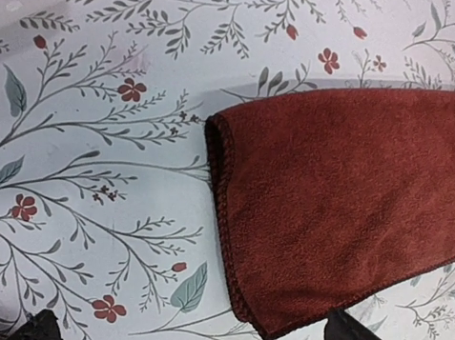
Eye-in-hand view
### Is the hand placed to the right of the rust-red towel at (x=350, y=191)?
No.

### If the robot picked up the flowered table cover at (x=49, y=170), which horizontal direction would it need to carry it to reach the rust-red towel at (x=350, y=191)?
Right.

